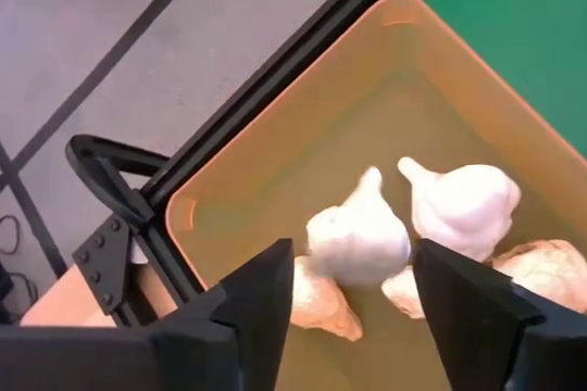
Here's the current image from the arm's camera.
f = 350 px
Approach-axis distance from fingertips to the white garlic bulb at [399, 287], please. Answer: approx. 7.2 cm
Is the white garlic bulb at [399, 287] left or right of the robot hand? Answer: right
